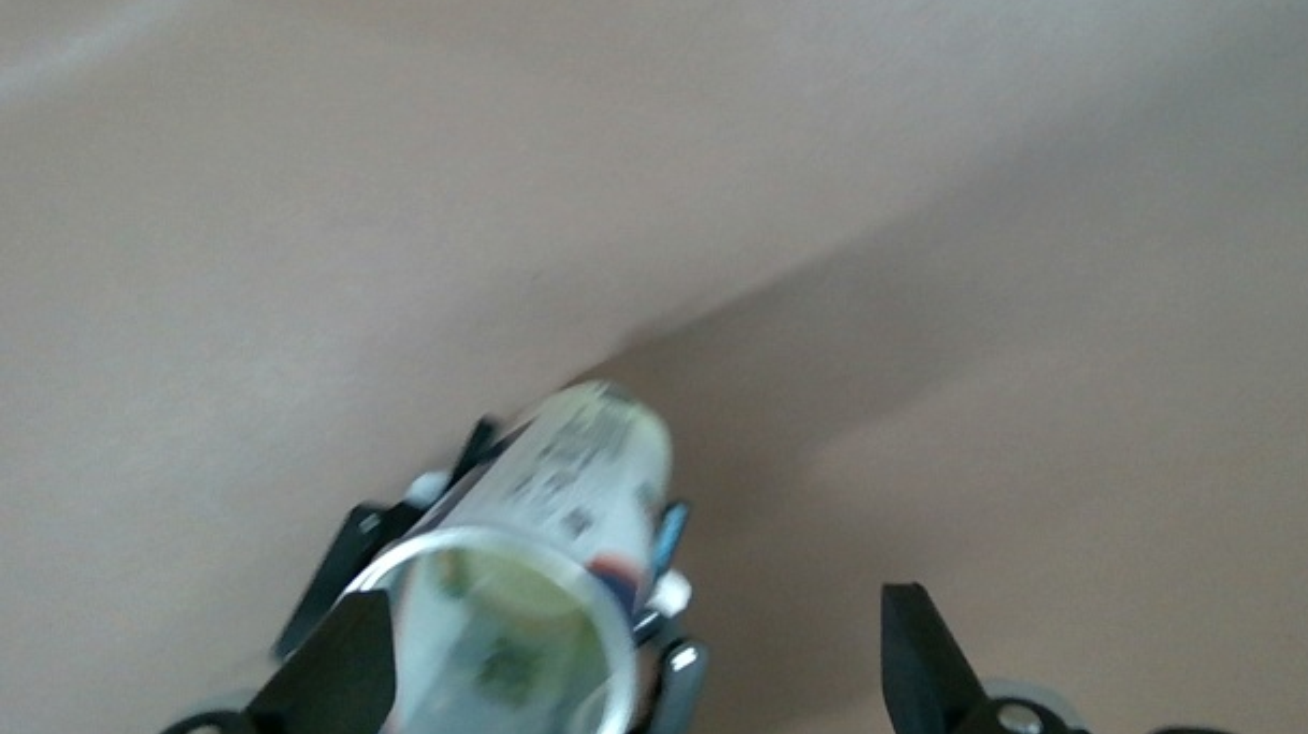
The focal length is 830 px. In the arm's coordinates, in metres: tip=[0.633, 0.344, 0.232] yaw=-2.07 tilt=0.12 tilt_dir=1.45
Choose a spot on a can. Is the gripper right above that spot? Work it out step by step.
Can: at (518, 584)
Going straight down, the gripper lands at: (717, 347)
Offset right in the picture: about -0.049 m
Offset up in the picture: about -0.038 m
Picture right, in the arm's axes = (cos(yaw), sin(yaw)) = (cos(-2.07), sin(-2.07)) = (-0.479, -0.878)
Picture up, in the arm's axes = (-sin(yaw), cos(yaw)) = (0.878, -0.479)
Move = offset right * picture right + offset up * picture up = -0.049 * (-0.479, -0.878) + (-0.038) * (0.878, -0.479) = (-0.010, 0.061) m
Goal = tip + move = (0.633, 0.344) + (-0.010, 0.061) = (0.623, 0.405) m
Distance to move = sqrt((-0.010)^2 + 0.061^2) = 0.062 m
Lined up (within 0.02 m)? 0.062 >= 0.02, so no
